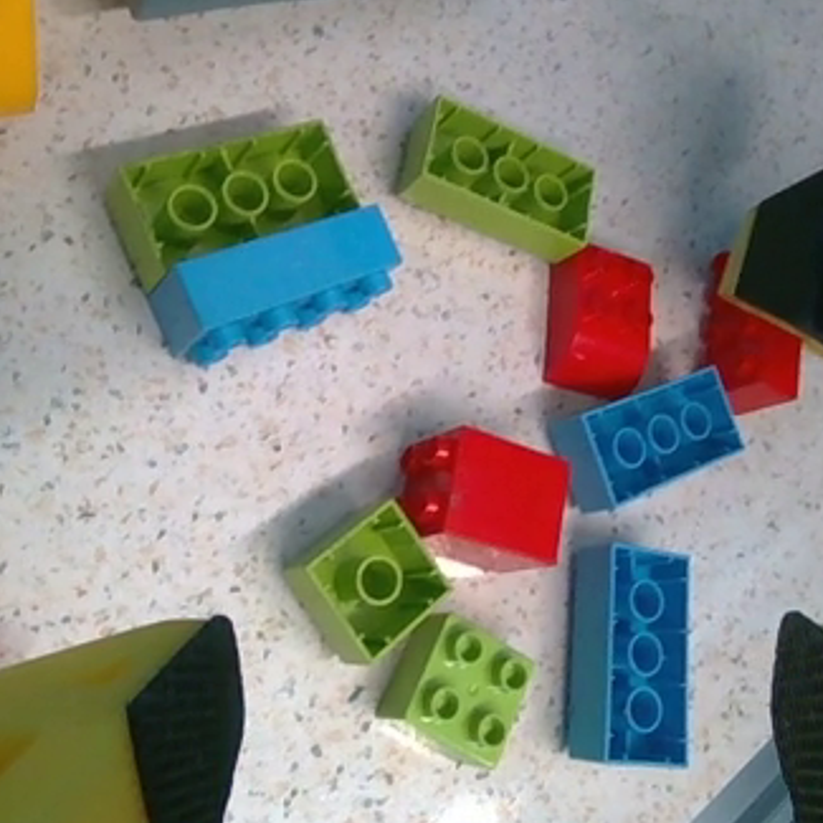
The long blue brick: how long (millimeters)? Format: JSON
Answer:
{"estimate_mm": 64}
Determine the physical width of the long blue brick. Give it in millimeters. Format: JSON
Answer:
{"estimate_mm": 38}
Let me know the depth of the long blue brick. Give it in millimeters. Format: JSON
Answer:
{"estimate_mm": 297}
